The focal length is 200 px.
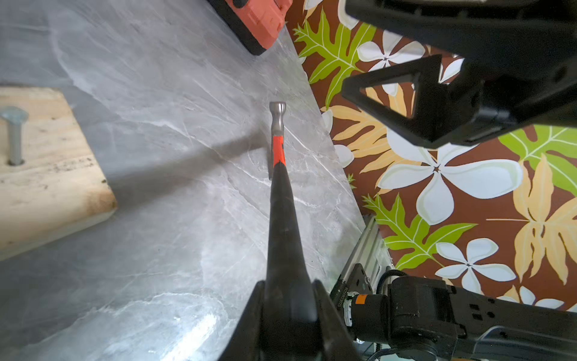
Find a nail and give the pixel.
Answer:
[13,134]

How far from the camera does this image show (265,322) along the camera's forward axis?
7.0 centimetres

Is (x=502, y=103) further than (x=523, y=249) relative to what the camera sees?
No

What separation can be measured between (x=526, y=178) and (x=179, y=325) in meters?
0.629

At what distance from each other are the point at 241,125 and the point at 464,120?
0.823ft

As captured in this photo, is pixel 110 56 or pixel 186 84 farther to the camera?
pixel 186 84

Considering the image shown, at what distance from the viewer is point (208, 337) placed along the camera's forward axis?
0.604ft

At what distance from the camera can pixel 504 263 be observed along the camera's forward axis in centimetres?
45.3

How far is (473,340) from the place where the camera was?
223 millimetres

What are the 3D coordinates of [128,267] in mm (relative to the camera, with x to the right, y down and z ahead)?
(-123, 65, 157)

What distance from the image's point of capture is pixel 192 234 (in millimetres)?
200

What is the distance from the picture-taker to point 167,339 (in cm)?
16.2

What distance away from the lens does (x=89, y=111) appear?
6.57 inches

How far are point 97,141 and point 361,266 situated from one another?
0.455 metres

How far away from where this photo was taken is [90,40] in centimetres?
18.3

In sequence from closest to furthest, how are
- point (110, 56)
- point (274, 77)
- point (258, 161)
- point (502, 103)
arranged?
point (502, 103)
point (110, 56)
point (258, 161)
point (274, 77)

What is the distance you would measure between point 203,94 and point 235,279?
0.214 meters

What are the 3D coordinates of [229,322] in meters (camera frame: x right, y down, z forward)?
(-0.058, 0.135, 0.202)
